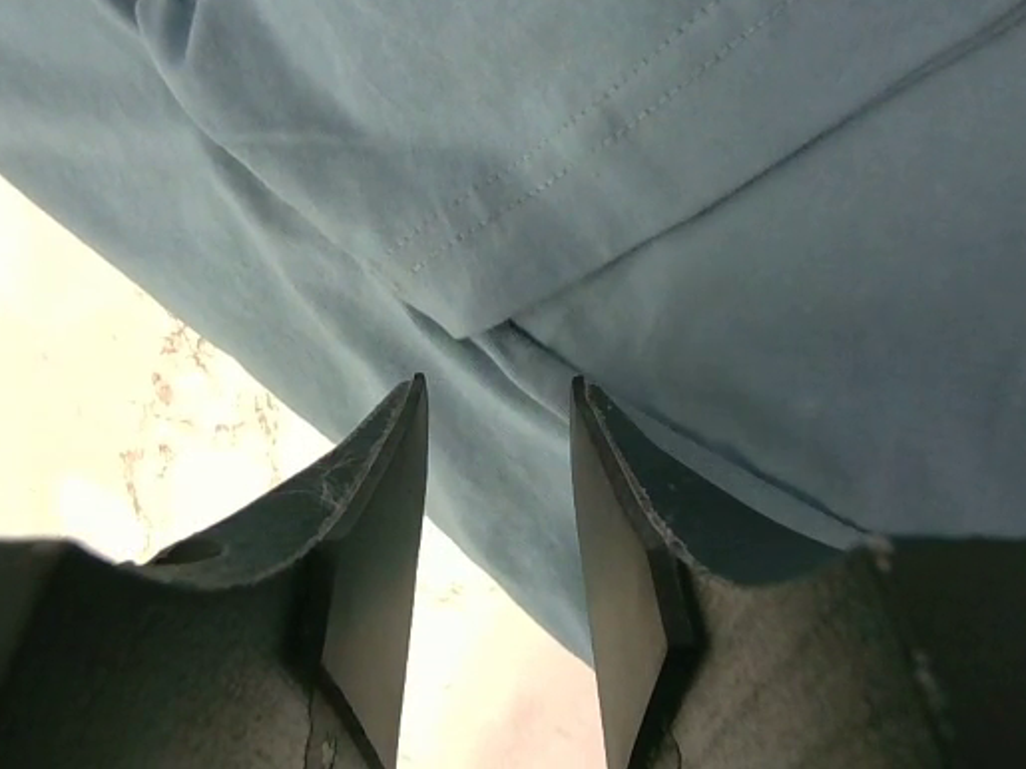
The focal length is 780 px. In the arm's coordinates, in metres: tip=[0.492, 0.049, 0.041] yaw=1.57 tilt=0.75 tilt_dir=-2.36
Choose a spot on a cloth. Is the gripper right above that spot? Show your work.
Cloth: pixel (734, 118)
Going straight down, the gripper lands at: (567, 351)
Offset right in the picture ≈ 0.033 m
Offset up in the picture ≈ 0.053 m
Picture right, in the arm's axes = (cos(yaw), sin(yaw)) = (cos(1.57), sin(1.57)) = (0.001, 1.000)
Picture up, in the arm's axes = (-sin(yaw), cos(yaw)) = (-1.000, 0.001)
Move = offset right * picture right + offset up * picture up = 0.033 * (0.001, 1.000) + 0.053 * (-1.000, 0.001) = (-0.053, 0.033) m
Goal = tip + move = (0.492, 0.049) + (-0.053, 0.033) = (0.439, 0.082) m
Distance to move = sqrt((-0.053)^2 + 0.033^2) = 0.062 m
Lined up (within 0.02 m)? 0.062 >= 0.02, so no
